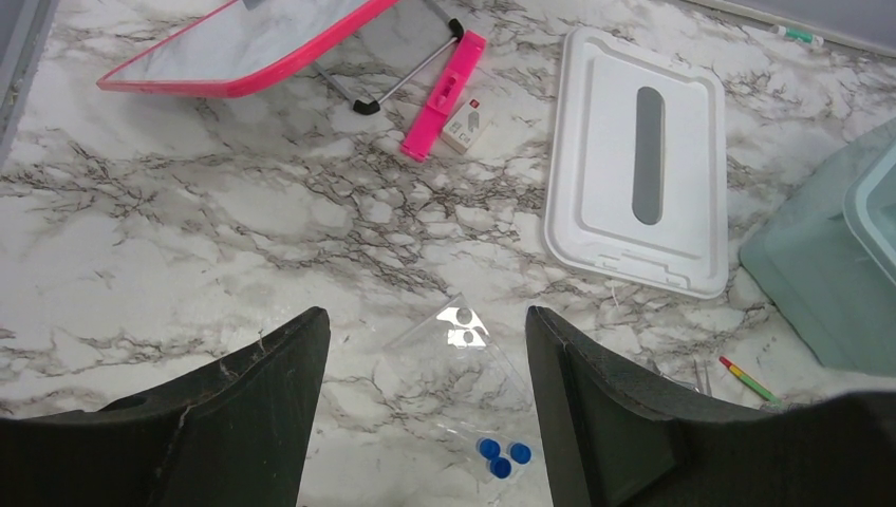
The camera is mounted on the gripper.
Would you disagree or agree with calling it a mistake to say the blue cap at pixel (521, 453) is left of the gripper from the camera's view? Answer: Agree.
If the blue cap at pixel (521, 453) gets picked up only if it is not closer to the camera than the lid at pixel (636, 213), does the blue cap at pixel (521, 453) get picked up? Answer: No.
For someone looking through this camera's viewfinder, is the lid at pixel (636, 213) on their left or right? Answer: Right.
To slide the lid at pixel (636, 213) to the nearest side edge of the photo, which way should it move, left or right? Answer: Right.
